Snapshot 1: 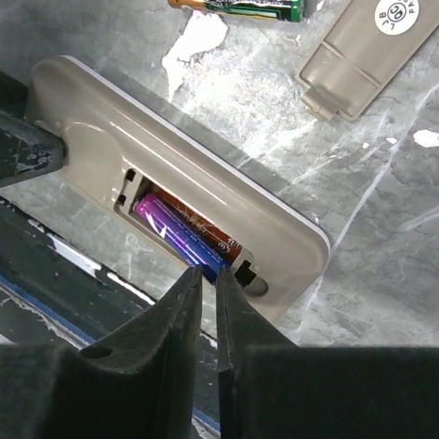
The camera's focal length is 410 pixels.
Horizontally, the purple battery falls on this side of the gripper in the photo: left
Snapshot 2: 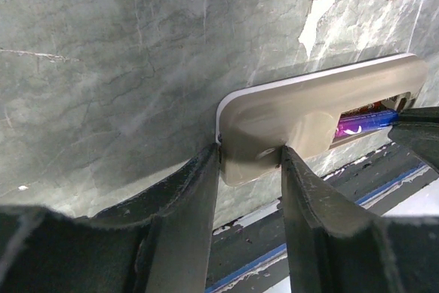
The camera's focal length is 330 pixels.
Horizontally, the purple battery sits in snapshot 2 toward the right.
